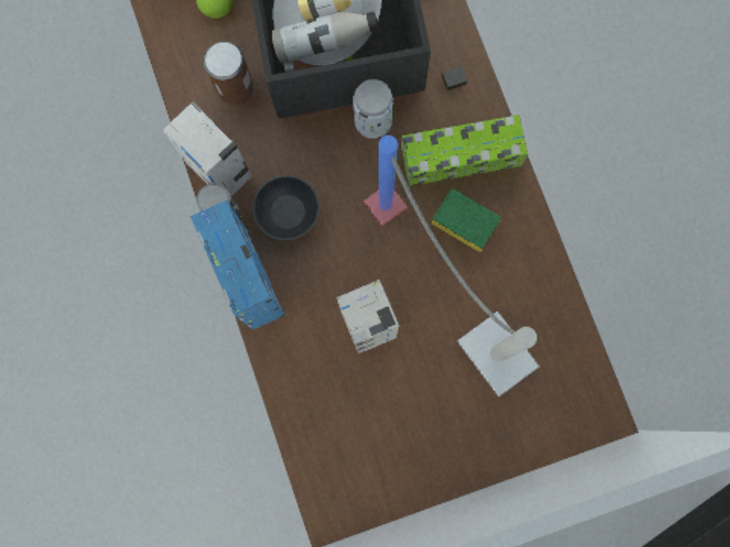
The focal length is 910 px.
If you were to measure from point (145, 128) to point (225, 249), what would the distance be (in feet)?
4.486

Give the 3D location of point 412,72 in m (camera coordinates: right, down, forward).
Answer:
(0.078, -0.329, 1.482)

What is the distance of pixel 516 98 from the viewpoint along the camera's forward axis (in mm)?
2562

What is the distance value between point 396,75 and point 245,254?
407 millimetres

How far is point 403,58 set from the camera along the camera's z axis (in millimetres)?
1418

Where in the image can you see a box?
[207, 149]

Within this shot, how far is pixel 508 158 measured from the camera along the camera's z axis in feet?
4.896

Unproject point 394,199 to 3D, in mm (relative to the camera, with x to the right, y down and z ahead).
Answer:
(50, -125, 1532)

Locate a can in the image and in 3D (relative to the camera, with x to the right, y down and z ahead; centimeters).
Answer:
[228, 72], at (-21.9, -32.5, 146.0)

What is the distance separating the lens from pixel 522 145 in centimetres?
148.9

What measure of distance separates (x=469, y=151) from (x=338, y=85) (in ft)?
0.784

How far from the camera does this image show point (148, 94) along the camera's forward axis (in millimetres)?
2578

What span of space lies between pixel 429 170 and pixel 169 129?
42.0cm

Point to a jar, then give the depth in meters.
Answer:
(373,108), 1.444 meters

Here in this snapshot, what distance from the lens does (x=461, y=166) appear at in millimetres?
1486

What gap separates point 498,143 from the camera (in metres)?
1.490

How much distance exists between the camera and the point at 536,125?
2.548 m
